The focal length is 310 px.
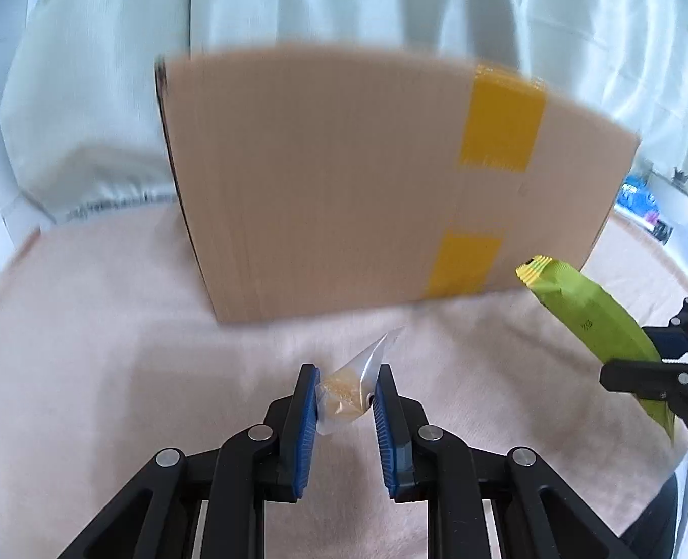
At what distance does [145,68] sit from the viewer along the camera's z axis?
0.911 ft

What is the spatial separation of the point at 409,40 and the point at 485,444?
0.478m

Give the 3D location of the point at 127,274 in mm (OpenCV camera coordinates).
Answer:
(-247, -8, 292)

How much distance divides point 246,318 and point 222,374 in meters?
0.054

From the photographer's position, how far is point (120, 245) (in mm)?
336

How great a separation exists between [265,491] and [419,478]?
0.039 m

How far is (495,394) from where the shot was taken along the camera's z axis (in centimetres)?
20.9

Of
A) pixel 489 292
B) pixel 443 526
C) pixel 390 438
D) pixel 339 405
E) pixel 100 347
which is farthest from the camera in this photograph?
pixel 489 292

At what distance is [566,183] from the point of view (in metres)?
0.194

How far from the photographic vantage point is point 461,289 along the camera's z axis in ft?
0.904

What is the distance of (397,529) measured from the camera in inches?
5.57

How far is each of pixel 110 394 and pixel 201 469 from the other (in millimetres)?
200

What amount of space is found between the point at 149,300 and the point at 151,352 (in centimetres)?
6.7

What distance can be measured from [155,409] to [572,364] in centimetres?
35.8

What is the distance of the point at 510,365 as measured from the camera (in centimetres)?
22.8

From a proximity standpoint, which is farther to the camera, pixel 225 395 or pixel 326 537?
pixel 225 395

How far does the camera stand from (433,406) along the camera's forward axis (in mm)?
204

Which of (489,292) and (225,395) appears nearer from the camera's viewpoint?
(225,395)

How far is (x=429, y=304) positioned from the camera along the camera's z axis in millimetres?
278

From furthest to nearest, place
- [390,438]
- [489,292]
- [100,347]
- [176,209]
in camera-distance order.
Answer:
[176,209]
[489,292]
[100,347]
[390,438]

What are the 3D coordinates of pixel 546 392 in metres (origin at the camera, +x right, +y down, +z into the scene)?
(0.170, 0.093, 0.207)

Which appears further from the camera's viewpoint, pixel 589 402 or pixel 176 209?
pixel 176 209

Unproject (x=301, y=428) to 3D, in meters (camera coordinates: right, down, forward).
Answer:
(-0.012, 0.042, 0.081)
